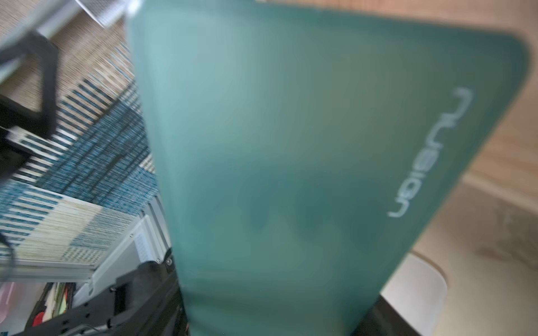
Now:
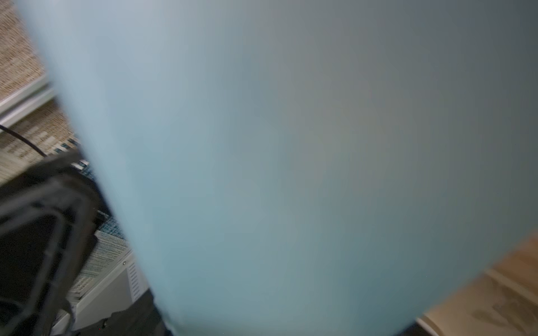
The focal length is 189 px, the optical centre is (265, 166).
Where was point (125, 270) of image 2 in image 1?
[133, 242]
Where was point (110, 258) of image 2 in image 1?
[118, 230]
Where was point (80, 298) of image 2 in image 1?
[95, 270]
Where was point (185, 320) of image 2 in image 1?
moved
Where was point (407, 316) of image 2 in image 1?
moved
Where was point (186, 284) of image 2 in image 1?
moved
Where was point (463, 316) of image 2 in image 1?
[467, 255]
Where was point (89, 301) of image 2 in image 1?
[103, 271]
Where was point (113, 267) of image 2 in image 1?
[122, 239]
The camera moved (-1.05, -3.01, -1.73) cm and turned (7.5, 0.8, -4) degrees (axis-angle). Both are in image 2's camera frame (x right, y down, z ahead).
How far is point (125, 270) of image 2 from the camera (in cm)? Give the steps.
In image 1: (133, 242)
Lens distortion: small, but non-square pixels can throw off triangulation
Estimated depth ~ 54.0 cm
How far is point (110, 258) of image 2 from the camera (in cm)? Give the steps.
In image 1: (118, 230)
Lens distortion: small, but non-square pixels can throw off triangulation
Estimated depth ~ 56.8 cm
